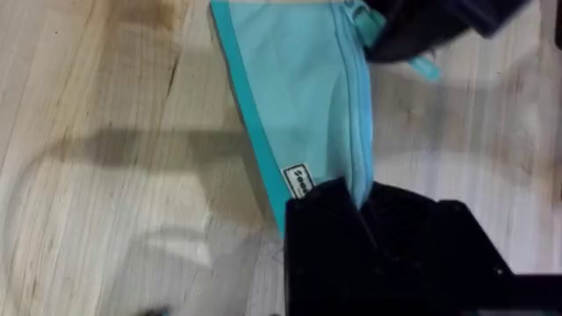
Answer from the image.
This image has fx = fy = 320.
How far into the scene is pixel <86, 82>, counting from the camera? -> 23.1cm from the camera.
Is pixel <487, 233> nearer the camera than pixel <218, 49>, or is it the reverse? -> Looks like pixel <218, 49>.
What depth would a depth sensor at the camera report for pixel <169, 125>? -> Close to 24.3cm.
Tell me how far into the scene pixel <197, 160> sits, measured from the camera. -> The camera is 24.7cm from pixel <197, 160>.
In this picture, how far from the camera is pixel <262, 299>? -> Estimated at 25.3cm.
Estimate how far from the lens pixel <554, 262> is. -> Looks like 33.3cm.
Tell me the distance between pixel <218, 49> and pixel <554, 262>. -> Straight line: 39.5cm.
